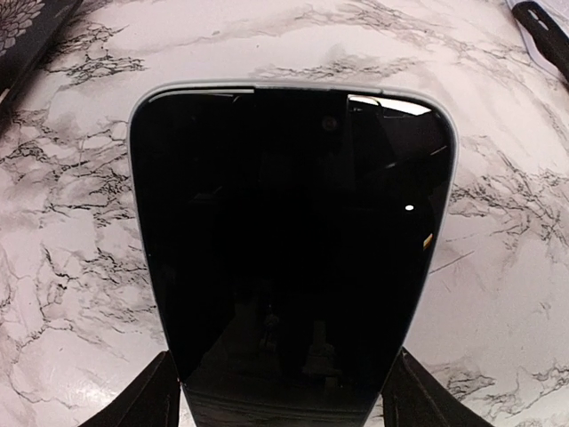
[request] i need the depth for the spot at pixel (x=232, y=13)
Use a full sentence.
[reply] The image puts the spot at pixel (x=232, y=13) at a depth of 19.7 cm.
[request] Could you estimate how far the spot at pixel (x=232, y=401) is from the camera? Use a full sentence.
[reply] In camera coordinates, the spot at pixel (x=232, y=401) has a depth of 9.5 cm.
[request] From this vantage point, how far off is the spot at pixel (x=504, y=209)? Use a full sentence.
[reply] The spot at pixel (x=504, y=209) lies at roughly 16.7 cm from the camera.
[request] How far is the spot at pixel (x=28, y=209) away from the spot at pixel (x=434, y=186)? Use a full sentence.
[reply] Going straight from the spot at pixel (x=28, y=209) to the spot at pixel (x=434, y=186) covers 21.5 cm.
[request] Give me the depth of the spot at pixel (x=141, y=165). Use a full sentence.
[reply] From the lens, the spot at pixel (x=141, y=165) is about 7.0 cm away.
[request] Which is at a greater distance from the camera, the spot at pixel (x=428, y=341) or the spot at pixel (x=434, y=186)? Use a full sentence.
[reply] Comparing how far the spot at pixel (x=428, y=341) and the spot at pixel (x=434, y=186) are from the camera, the farther is the spot at pixel (x=428, y=341).
[request] How far into the scene is the spot at pixel (x=28, y=209), counting from the camera? Use a full sentence.
[reply] From where the picture was taken, the spot at pixel (x=28, y=209) is about 15.2 cm away.
